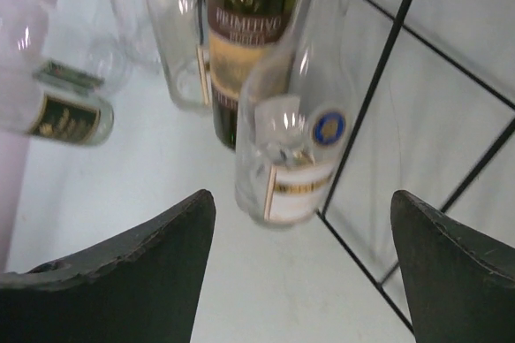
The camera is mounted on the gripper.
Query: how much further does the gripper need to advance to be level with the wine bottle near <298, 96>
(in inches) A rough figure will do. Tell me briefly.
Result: The approach-axis offset between the TCP and the wine bottle near <298, 96> is 4 in.
